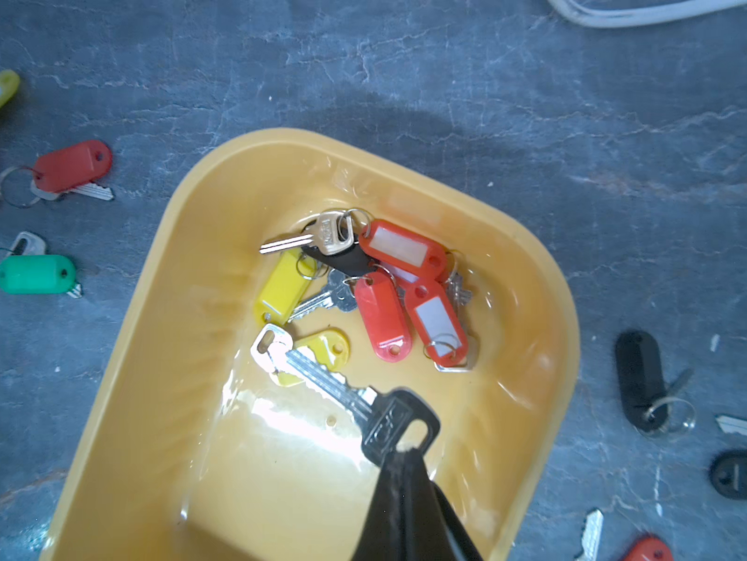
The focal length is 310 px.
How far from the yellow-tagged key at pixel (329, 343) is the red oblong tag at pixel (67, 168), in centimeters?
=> Approx. 19.1 cm.
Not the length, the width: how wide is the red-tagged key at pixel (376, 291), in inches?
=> Approx. 0.9 in.
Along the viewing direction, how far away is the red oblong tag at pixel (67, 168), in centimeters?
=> Approx. 19.2 cm.
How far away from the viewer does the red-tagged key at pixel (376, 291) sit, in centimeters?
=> Approx. 16.7 cm.
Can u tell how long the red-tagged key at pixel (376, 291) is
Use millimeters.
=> Approx. 48 mm.
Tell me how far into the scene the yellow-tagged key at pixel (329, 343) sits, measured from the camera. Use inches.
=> Approx. 7.0 in.
